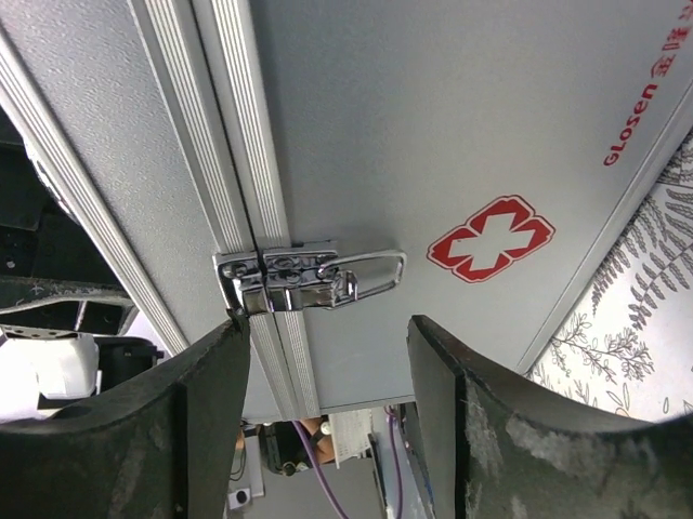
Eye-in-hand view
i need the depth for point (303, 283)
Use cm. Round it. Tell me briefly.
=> Point (303, 283) appears at a camera distance of 14 centimeters.
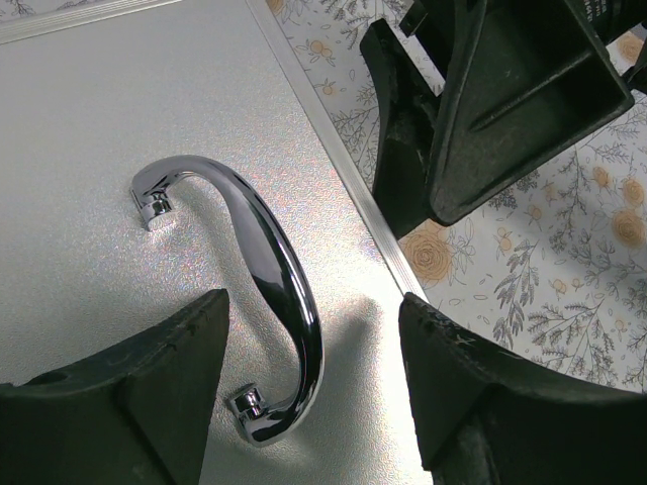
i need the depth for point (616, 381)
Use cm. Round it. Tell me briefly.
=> Point (616, 381) appears at a camera distance of 38 centimeters.
